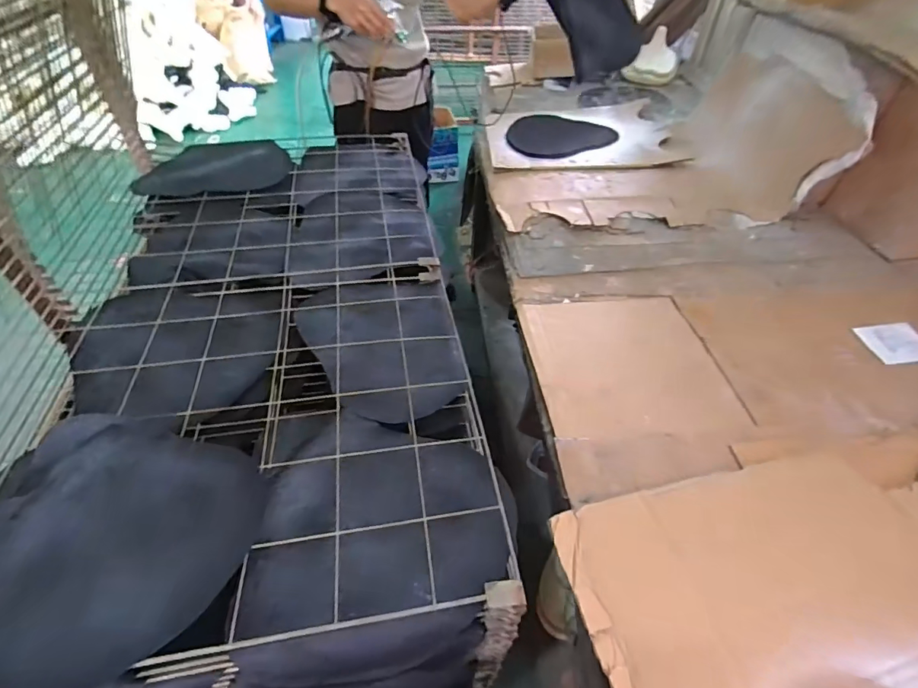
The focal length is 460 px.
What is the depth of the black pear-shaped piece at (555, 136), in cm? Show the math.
Edges: (505, 136), (618, 136)
Real size ≈ 39.6 cm
Apparent size = 618 - 505 = 113 px
Distance = focal length · real size / apparent size = 460 · 39.6 / 113 = 161.2 cm
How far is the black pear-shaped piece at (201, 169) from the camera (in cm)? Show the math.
Edges: (133, 181), (293, 168)
Real size ≈ 41.1 cm
Apparent size = √((293 - 133)² + (181 - 168)²) = 161 px
Distance = focal length · real size / apparent size = 460 · 41.1 / 161 = 117.4 cm
